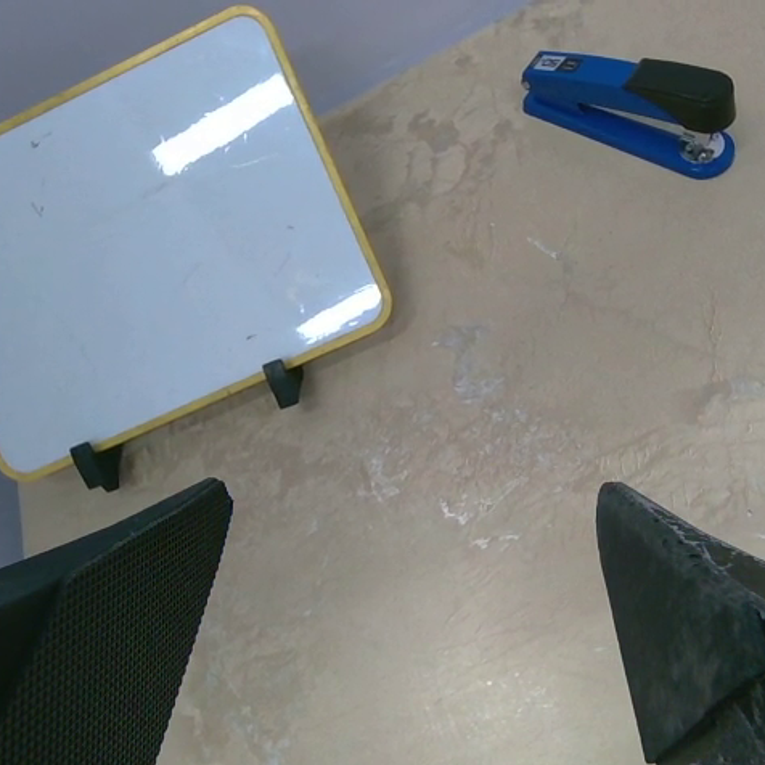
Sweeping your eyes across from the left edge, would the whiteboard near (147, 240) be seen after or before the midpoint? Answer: before
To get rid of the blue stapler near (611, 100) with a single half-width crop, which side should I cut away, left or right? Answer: right
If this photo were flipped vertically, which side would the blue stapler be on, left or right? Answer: right
